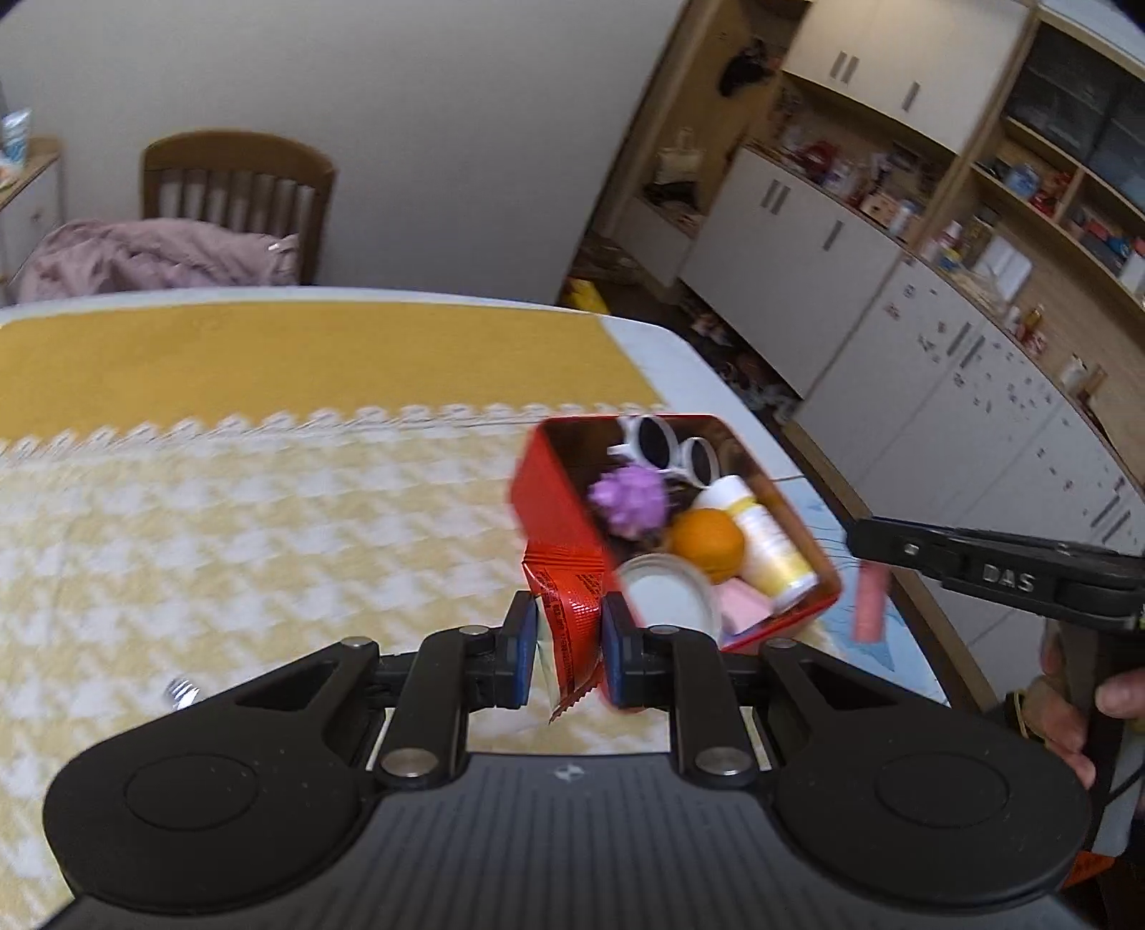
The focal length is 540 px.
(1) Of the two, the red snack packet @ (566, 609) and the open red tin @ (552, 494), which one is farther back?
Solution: The open red tin.
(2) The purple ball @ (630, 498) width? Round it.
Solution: About 5 cm.
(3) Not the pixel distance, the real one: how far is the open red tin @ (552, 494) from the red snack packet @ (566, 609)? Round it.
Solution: About 19 cm.
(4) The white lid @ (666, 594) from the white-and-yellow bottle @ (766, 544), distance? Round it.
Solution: About 10 cm.
